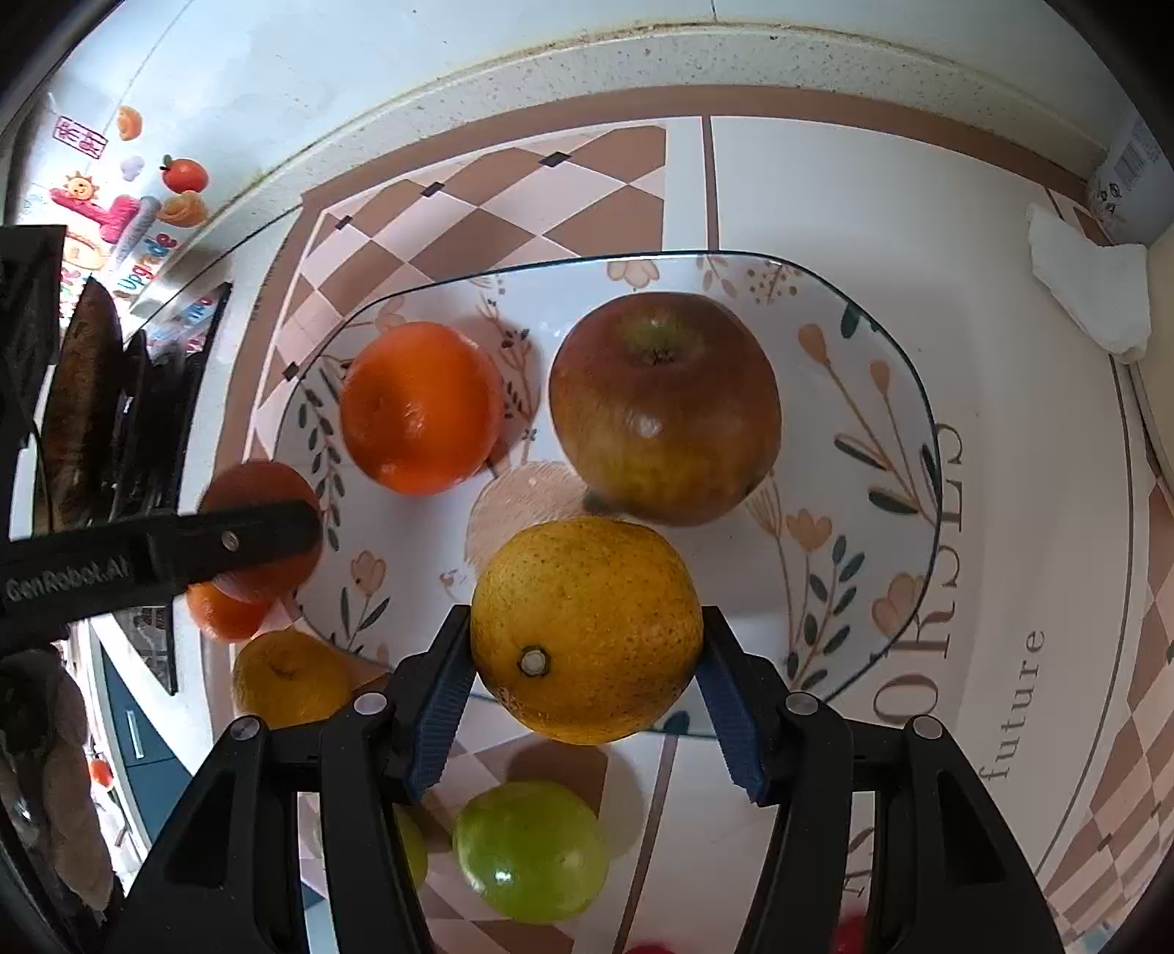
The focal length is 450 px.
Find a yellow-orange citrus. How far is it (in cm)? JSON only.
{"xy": [585, 627], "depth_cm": 9.3}
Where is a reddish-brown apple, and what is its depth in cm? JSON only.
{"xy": [665, 408], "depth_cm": 10.0}
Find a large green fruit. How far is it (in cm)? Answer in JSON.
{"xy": [529, 851], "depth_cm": 11.2}
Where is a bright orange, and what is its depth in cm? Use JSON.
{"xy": [421, 408], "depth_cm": 13.1}
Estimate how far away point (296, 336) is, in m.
0.241
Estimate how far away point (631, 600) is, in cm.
9.5
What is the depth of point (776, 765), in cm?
6.4
